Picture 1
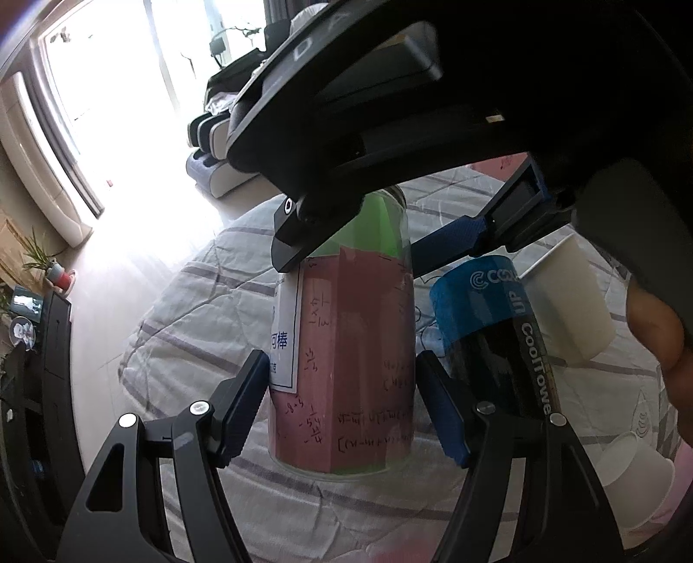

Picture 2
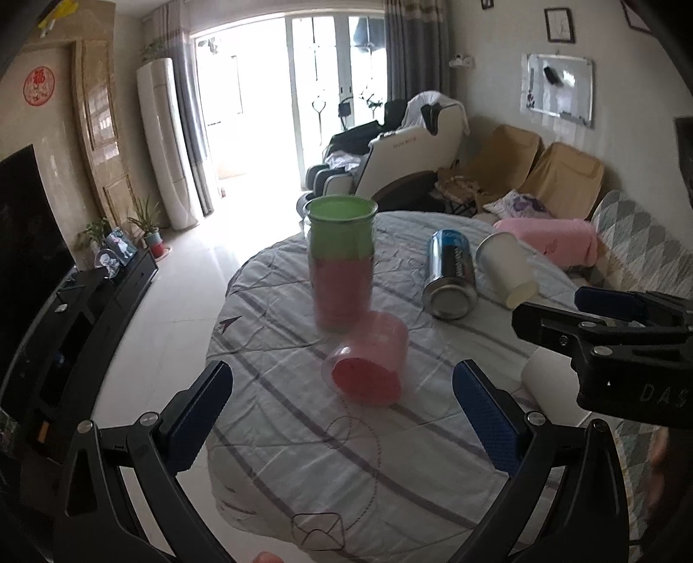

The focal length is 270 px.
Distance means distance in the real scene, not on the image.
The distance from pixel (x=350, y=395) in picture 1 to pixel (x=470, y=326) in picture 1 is 74mm.
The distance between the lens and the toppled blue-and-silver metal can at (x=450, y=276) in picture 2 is 261mm.
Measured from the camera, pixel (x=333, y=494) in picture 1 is 117mm away.
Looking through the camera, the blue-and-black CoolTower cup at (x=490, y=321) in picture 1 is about 112mm away.
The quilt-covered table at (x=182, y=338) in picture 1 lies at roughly 174mm from the camera.
